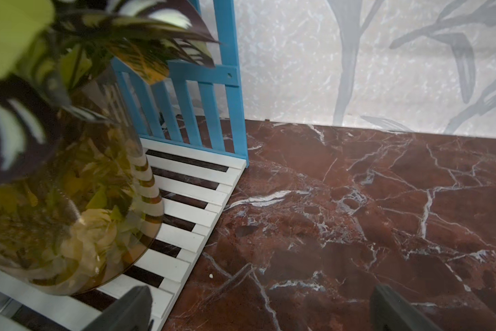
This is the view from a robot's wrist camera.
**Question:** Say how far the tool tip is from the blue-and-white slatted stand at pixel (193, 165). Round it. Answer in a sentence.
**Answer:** Distance from the claw tips to the blue-and-white slatted stand at pixel (193, 165) is estimated at 27 cm.

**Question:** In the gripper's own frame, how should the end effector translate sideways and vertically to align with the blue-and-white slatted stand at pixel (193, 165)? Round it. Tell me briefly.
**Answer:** It's 10 cm to the left and 6 cm down.

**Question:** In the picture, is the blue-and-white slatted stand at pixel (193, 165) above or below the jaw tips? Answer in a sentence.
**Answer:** In the picture, the blue-and-white slatted stand at pixel (193, 165) is above the jaw tips.

